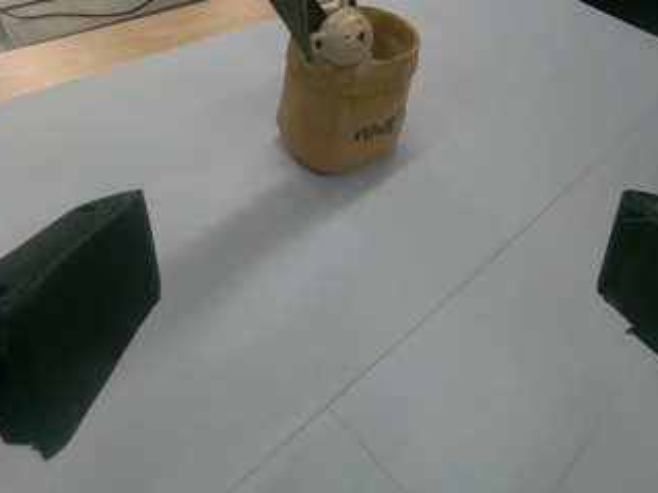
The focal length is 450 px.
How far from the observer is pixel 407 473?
0.188 m

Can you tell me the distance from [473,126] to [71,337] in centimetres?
33.6

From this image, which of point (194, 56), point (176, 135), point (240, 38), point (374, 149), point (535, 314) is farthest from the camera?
point (240, 38)

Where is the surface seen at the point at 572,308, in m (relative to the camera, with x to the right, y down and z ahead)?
(0.139, 0.035, 0.247)

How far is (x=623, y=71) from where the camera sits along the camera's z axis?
16.75 inches

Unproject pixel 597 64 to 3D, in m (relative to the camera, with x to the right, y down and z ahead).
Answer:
(0.266, -0.180, 0.428)

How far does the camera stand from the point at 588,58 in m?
0.434

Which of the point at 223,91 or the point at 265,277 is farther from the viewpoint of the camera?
the point at 223,91

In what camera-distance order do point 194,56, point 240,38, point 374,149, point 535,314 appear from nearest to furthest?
point 535,314 < point 374,149 < point 194,56 < point 240,38

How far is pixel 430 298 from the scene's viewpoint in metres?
0.244

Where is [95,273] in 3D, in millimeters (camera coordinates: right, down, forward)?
(-35, 4, 69)

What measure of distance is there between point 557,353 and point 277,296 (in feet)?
0.494

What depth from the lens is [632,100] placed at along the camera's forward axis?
39.5 cm

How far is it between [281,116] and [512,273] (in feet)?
0.573

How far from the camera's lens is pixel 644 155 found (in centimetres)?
34.4

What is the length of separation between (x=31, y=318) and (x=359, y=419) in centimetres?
16.6

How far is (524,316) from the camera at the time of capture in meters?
0.241

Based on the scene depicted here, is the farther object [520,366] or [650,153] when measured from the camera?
[650,153]

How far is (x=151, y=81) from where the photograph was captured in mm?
343

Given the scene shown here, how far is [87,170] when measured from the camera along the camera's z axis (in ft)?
0.919

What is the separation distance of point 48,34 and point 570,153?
1.727m

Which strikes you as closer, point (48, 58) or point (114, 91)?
point (114, 91)

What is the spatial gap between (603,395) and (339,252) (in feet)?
0.508
